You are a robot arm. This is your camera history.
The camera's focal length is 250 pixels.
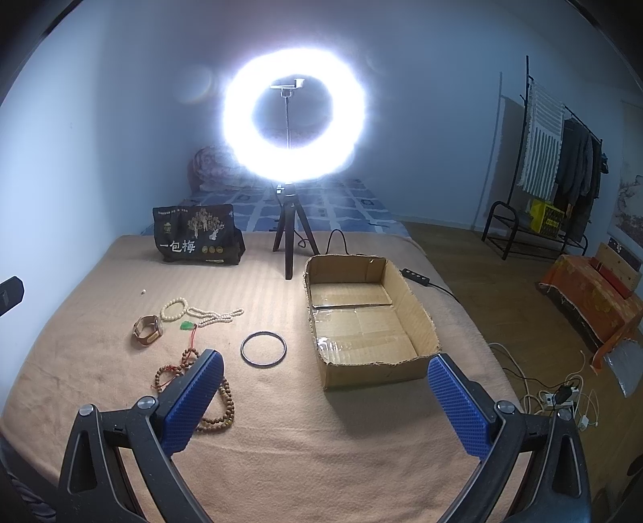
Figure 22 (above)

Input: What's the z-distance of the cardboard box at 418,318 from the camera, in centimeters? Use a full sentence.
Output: Judging by eye, the cardboard box at 418,318 is 37.5 cm from the camera.
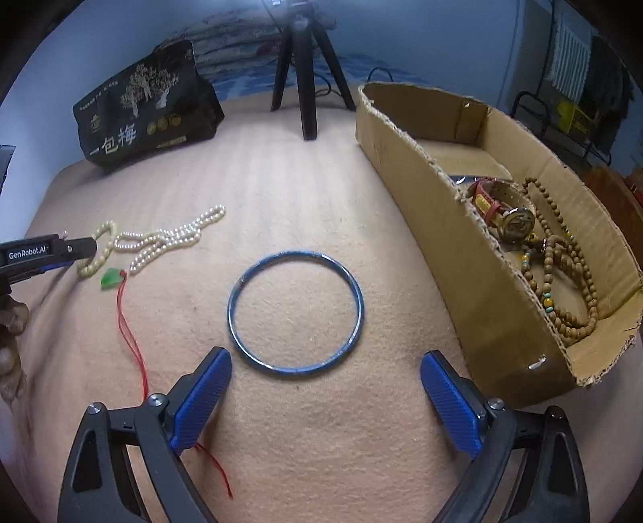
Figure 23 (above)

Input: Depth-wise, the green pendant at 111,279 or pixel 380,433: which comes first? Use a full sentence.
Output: Between pixel 380,433 and the green pendant at 111,279, the nearer to the camera turns out to be pixel 380,433.
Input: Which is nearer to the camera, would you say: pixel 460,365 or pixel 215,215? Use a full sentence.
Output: When pixel 460,365 and pixel 215,215 are compared by distance to the camera, the closer is pixel 460,365.
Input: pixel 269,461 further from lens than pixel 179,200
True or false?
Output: False
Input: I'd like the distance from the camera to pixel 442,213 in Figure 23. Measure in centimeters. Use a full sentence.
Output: The camera sees pixel 442,213 in Figure 23 at a depth of 9.8 cm.
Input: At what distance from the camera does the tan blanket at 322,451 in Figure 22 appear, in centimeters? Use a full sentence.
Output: The tan blanket at 322,451 in Figure 22 lies at roughly 23.8 cm from the camera.
